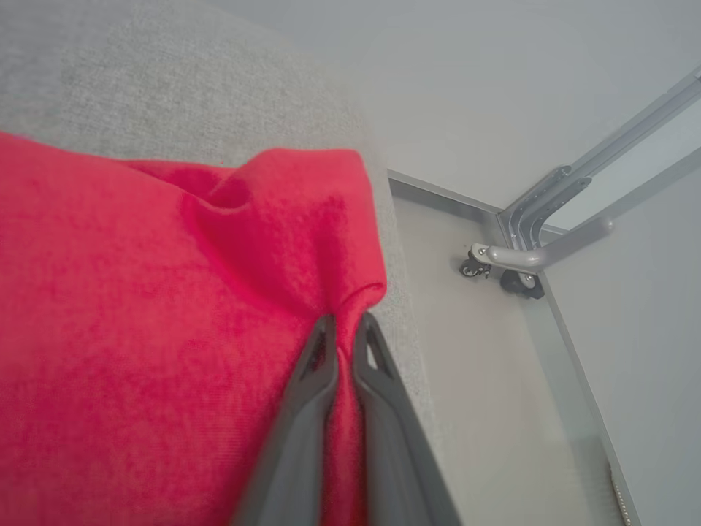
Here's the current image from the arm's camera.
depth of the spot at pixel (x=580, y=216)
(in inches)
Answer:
29.0 inches
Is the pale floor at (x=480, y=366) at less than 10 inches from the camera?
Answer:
nope
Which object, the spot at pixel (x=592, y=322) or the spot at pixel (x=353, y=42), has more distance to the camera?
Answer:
the spot at pixel (x=592, y=322)
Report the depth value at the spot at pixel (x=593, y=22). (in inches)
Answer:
20.3 inches
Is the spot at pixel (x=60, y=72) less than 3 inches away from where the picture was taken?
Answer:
nope
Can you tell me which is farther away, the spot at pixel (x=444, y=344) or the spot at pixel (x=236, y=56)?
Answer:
the spot at pixel (x=444, y=344)
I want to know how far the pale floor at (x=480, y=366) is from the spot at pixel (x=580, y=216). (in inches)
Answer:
14.5 inches
